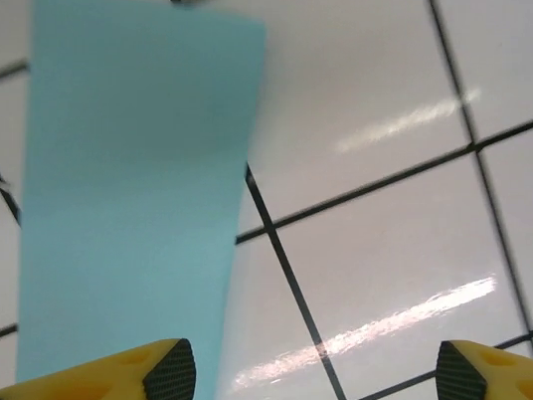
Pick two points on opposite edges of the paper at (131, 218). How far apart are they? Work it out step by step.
True span ~ 9.2 cm
Endpoints: (23, 203), (233, 234)
Apparent span = sqrt((233 - 23)**2 + (234 - 203)**2) = 212 px
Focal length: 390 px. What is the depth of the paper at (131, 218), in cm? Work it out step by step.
Depth = focal length * true span / apparent span = 390 * 9.2 / 212 = 16.9 cm
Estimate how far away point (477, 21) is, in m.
0.168
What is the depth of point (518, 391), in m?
0.066
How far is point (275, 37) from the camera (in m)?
0.164
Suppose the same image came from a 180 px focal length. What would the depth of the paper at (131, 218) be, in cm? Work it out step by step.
Depth = focal length * true span / apparent span = 180 * 9.2 / 212 = 7.8 cm
